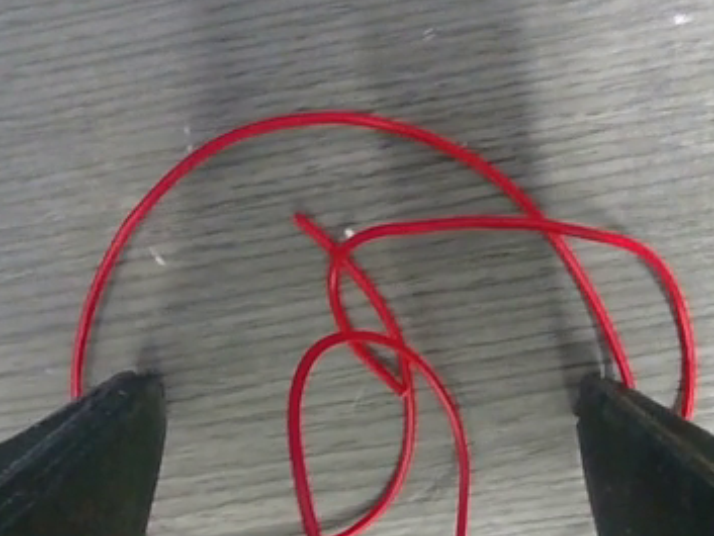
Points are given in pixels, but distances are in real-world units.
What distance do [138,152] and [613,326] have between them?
0.089m

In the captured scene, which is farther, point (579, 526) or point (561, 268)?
point (579, 526)

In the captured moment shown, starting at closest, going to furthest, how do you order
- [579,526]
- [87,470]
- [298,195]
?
1. [87,470]
2. [298,195]
3. [579,526]

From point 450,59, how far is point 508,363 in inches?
2.21

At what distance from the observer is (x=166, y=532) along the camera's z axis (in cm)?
16.5

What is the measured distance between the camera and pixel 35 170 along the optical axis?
5.42 inches

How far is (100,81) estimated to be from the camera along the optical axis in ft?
0.432

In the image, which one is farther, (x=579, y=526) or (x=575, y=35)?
(x=579, y=526)

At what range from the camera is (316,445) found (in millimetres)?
156

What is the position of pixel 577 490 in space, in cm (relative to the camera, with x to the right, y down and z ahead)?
(4.5, 4.5, 15.7)

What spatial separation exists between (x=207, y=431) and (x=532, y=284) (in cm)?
6.9

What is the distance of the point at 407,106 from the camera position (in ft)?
0.430

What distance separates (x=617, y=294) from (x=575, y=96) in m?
0.037

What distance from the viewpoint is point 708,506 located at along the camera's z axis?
8.9 cm

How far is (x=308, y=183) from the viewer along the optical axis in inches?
5.37

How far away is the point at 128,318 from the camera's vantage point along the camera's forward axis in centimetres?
14.7

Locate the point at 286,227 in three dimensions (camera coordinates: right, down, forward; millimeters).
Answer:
(-12, -7, 140)
